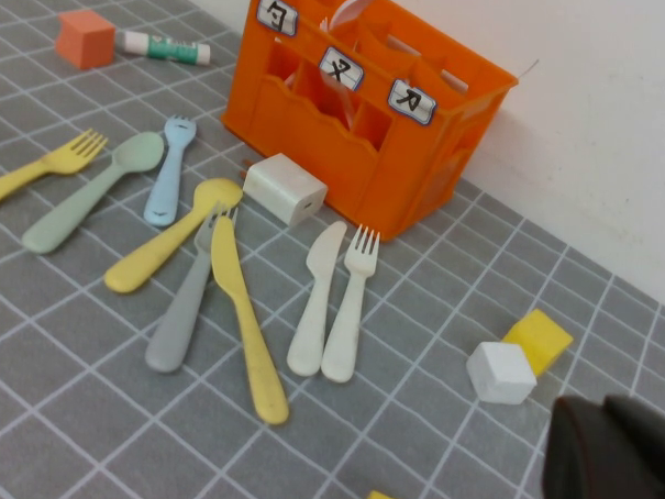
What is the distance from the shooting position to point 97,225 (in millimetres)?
459

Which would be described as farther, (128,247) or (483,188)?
(483,188)

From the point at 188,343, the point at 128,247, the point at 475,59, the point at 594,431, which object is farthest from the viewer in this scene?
the point at 475,59

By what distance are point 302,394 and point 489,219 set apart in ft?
0.99

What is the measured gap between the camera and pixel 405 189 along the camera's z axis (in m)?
0.51

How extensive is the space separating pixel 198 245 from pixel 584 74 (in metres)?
0.36

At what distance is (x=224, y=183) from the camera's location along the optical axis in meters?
0.53

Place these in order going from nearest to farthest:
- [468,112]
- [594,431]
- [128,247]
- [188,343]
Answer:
[594,431], [188,343], [128,247], [468,112]

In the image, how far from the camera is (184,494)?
0.34 metres

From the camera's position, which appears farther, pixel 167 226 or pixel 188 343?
pixel 167 226

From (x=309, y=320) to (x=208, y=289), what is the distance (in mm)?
71

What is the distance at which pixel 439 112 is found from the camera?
1.520ft

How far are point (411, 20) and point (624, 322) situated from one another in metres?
0.32

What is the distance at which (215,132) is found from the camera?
1.916 feet

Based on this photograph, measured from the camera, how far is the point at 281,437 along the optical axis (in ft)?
1.25

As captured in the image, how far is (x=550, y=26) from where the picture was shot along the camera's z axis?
58.4 cm

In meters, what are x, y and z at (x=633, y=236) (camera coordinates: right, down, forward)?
(0.272, -0.011, 0.608)

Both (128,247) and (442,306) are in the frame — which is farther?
(442,306)

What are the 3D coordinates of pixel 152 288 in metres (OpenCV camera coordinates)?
(-0.117, 0.025, 0.433)

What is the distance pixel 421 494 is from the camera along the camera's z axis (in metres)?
0.38

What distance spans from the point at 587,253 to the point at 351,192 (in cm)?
25.0

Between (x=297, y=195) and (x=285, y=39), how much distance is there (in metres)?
0.12

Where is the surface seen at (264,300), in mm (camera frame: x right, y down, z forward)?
(-47, 35, 456)
